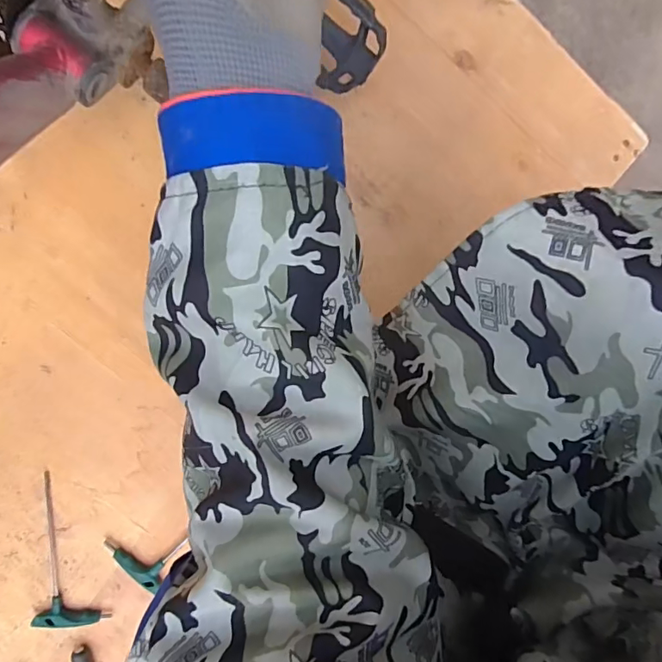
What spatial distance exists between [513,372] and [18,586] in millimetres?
611

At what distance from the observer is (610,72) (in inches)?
25.08

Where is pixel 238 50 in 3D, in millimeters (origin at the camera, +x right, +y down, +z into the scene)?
(-37, -108, 211)

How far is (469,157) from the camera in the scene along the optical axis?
59.1 centimetres

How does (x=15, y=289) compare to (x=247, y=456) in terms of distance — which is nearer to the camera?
(x=247, y=456)

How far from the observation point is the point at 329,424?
230 millimetres

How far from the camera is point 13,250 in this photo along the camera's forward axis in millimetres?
544

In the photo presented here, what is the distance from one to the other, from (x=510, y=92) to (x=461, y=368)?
0.436 meters

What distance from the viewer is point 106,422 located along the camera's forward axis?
1.838ft

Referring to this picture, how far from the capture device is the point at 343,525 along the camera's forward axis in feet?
0.734

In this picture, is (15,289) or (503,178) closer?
(15,289)

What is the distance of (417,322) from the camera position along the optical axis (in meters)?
0.304

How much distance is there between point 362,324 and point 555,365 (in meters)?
0.095

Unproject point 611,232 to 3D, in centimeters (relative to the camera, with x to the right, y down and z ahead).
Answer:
(12.2, -4.1, 23.1)

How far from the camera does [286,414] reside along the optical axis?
0.231 m

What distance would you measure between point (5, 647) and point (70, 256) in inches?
18.63

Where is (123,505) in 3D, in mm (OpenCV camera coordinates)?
(-249, 211, 564)

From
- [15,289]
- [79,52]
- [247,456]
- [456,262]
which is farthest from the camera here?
[15,289]

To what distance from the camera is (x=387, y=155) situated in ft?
1.962

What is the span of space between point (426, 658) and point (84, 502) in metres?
0.455

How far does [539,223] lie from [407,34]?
44.7 centimetres

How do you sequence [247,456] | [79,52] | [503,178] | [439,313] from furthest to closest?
1. [503,178]
2. [79,52]
3. [439,313]
4. [247,456]

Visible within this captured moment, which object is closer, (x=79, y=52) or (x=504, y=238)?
(x=504, y=238)
